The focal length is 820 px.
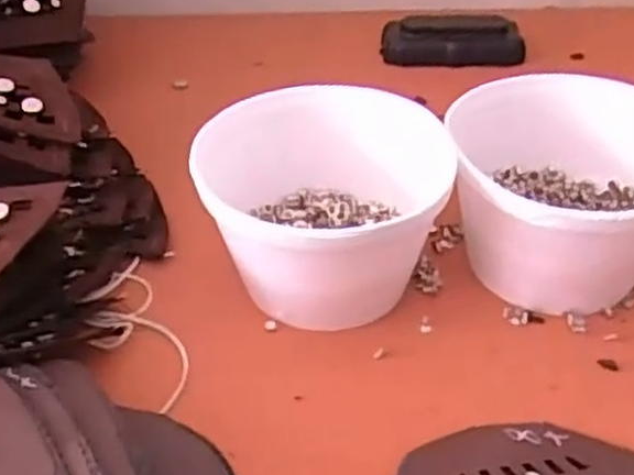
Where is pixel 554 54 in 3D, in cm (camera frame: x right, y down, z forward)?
(18.5, -14.3, 64.8)

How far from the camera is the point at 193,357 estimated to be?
1.304 ft

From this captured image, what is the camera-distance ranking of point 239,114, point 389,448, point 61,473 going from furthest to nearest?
point 239,114 → point 389,448 → point 61,473

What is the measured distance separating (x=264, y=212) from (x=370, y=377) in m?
0.118

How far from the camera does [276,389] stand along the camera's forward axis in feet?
1.255

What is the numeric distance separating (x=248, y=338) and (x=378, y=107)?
14.4 cm

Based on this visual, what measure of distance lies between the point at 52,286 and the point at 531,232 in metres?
0.237

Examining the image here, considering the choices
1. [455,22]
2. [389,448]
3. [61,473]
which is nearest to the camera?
[61,473]

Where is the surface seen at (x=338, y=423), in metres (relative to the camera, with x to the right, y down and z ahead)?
(0.010, 0.084, 0.368)

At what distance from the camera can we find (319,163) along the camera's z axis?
1.508 feet

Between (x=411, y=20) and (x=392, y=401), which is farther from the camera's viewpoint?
(x=411, y=20)

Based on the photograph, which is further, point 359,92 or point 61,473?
point 359,92

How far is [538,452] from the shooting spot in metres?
0.340

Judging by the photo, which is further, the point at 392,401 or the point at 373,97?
the point at 373,97

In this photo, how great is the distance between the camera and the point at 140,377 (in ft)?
1.252

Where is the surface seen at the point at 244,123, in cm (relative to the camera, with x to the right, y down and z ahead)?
(-4.0, -6.2, 44.7)

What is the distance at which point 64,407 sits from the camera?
0.319m

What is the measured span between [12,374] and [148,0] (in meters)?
0.515

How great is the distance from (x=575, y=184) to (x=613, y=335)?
99 millimetres

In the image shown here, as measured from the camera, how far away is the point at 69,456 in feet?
0.969

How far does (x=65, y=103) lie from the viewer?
1.566ft

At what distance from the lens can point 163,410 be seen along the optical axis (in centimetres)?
36.7

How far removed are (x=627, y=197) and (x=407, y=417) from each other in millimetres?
184
